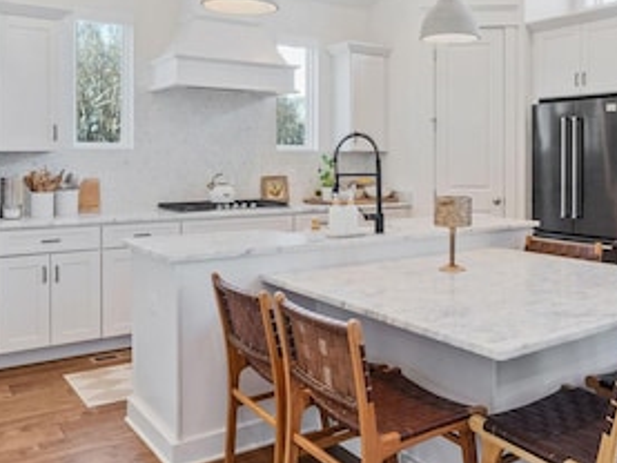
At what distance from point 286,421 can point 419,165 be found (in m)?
3.82

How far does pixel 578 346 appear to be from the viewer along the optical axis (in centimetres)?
254

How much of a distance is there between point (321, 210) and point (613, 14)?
2739 mm

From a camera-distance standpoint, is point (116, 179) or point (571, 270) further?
point (116, 179)

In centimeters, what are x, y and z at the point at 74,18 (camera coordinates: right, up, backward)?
(-174, 162, -522)

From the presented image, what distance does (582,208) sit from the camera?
200 inches

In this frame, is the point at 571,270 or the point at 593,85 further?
the point at 593,85

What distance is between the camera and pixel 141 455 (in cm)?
322

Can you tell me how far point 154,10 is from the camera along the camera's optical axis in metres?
5.50

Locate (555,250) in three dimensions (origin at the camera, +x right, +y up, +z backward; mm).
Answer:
(1295, -92, -3460)

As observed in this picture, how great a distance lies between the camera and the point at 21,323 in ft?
14.9

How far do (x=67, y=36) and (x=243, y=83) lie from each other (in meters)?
1.31

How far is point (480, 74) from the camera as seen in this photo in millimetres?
5563

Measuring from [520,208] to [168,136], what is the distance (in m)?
2.95

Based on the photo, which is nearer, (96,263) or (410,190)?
(96,263)

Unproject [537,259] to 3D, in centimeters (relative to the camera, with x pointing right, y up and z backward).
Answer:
(110, -13, -317)

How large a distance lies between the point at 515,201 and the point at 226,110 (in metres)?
2.57

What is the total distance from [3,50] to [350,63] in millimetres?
2873

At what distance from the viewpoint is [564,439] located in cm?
200

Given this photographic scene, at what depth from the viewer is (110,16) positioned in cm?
533

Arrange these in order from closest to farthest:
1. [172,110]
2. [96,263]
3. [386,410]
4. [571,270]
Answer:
[386,410] → [571,270] → [96,263] → [172,110]

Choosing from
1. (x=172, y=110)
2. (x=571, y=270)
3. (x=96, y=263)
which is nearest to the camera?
(x=571, y=270)

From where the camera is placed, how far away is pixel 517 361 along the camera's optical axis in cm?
236
